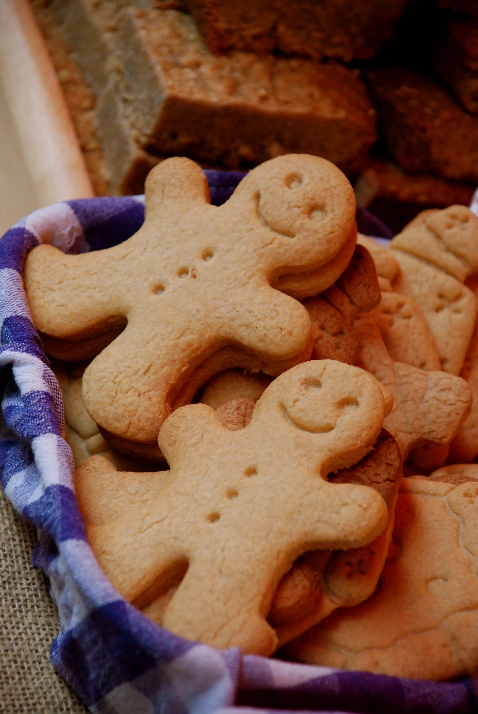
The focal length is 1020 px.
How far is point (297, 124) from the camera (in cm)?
41.9
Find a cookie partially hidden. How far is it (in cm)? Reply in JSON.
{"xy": [246, 505], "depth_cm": 27.0}
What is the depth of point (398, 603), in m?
0.28
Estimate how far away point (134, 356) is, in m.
0.30
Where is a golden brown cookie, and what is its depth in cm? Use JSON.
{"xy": [191, 283], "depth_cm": 30.9}
